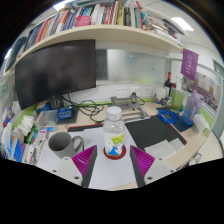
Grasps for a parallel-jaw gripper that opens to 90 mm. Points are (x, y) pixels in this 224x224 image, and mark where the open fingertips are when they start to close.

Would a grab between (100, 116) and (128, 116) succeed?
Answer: Yes

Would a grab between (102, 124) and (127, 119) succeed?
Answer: Yes

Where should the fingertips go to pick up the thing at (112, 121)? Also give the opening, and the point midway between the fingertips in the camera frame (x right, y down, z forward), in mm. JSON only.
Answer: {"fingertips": [[99, 124], [128, 119]], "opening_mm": 76, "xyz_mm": [6, 26, 219]}

